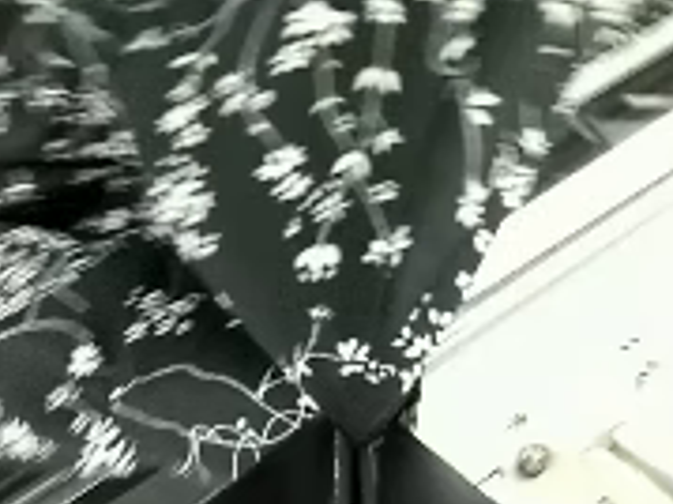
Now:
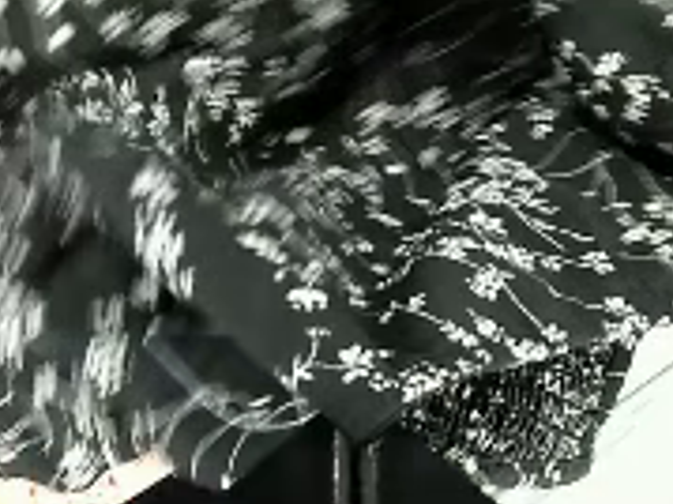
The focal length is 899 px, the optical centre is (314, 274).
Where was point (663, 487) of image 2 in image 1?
[650, 302]
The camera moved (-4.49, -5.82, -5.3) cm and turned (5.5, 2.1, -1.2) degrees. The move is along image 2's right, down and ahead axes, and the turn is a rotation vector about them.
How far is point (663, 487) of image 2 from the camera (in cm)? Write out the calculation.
Same point in image 1: (650, 302)
Lens distortion: small
With the camera's turn undone = (650, 302) rotated by (-5.5, -2.1, 1.2) degrees = (614, 395)
Parallax in y = 395 - 487 = -92 px
Pixels from centre = 395 - 274 = 121 px
Depth = (focal length * move down - pixels from centre * move ahead) / parallax = (899 * (-5.82) - 121 * (-5.3)) / (-92) = (-5232.18 - (-641.3)) / (-92) = -4590.88 / (-92) = 49.9 cm
